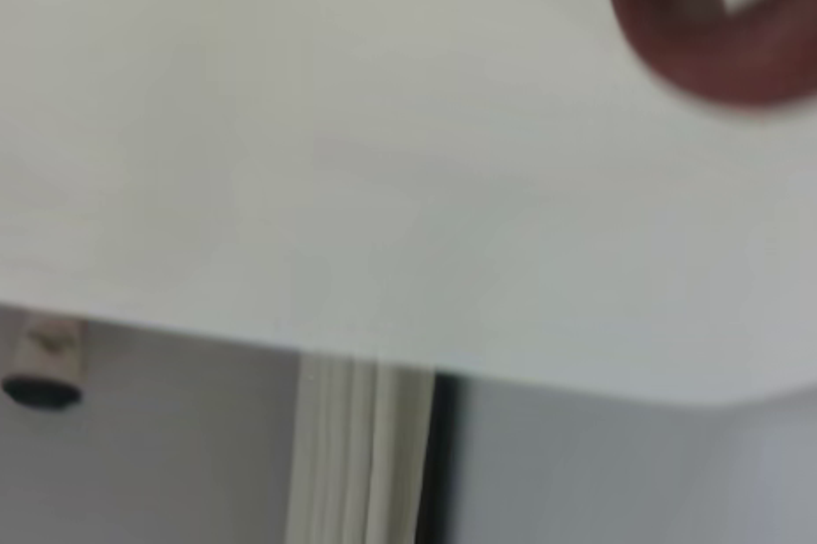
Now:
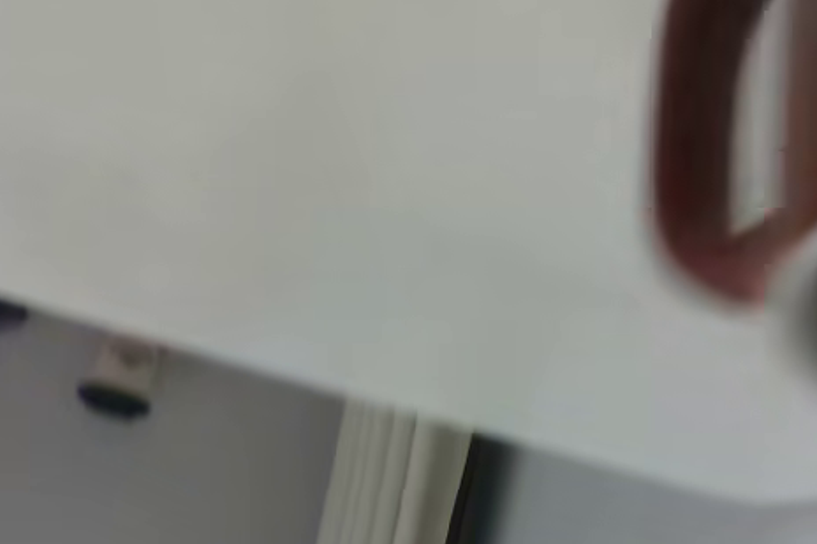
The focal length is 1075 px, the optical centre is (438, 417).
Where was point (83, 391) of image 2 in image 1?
[9, 386]
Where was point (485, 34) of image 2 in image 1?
out of view
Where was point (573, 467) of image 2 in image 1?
[539, 393]
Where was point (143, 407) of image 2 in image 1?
[75, 395]
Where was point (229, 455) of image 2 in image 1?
[177, 432]
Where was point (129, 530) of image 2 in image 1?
[84, 525]
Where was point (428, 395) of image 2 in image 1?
[392, 333]
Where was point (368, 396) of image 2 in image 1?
[327, 345]
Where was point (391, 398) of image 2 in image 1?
[352, 343]
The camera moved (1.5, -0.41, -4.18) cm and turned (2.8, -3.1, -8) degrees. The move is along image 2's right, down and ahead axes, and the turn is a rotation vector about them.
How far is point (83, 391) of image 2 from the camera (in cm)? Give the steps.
Match in image 1: (9, 386)
Lens distortion: small
Corrected for the turn = (9, 386) rotated by (-2.8, 3.1, 8) degrees = (80, 384)
Shift in y = 384 - 391 = -7 px, too small to triangulate
Estimated depth ≈ 132.0 cm
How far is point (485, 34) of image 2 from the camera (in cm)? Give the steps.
Match in image 1: out of view, so can't triangulate
Estimated depth ≈ 23.7 cm
